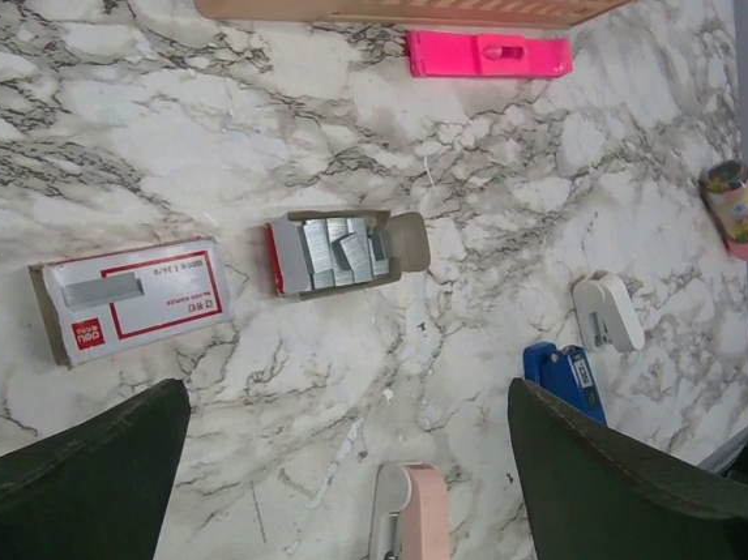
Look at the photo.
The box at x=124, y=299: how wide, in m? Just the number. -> 0.035
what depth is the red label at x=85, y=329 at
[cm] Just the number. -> 20.6
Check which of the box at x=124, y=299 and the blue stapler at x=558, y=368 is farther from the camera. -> blue stapler
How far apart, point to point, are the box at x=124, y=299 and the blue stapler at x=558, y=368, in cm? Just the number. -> 28.8
